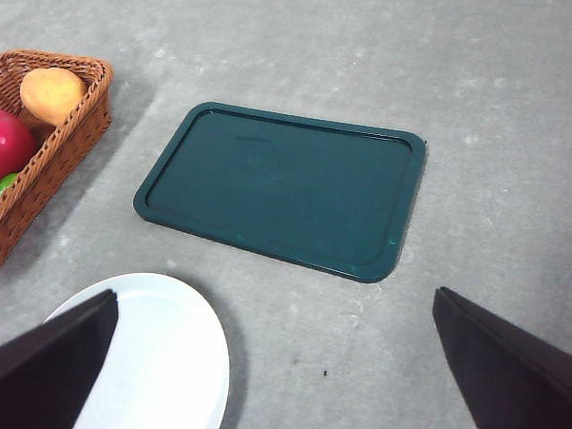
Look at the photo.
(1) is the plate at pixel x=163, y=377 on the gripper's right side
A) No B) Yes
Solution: A
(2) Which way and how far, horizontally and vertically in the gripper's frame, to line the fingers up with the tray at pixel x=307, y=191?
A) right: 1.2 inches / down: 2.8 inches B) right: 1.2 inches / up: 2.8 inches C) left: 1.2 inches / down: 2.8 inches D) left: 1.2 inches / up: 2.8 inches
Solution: A
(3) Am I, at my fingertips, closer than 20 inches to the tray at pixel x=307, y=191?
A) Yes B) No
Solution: A
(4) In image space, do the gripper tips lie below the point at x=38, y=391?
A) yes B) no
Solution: B
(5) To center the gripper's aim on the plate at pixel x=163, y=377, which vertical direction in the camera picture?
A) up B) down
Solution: B
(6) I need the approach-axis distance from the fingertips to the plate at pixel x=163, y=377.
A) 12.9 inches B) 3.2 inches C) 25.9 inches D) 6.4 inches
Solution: D
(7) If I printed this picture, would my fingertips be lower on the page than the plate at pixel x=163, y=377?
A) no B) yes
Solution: A
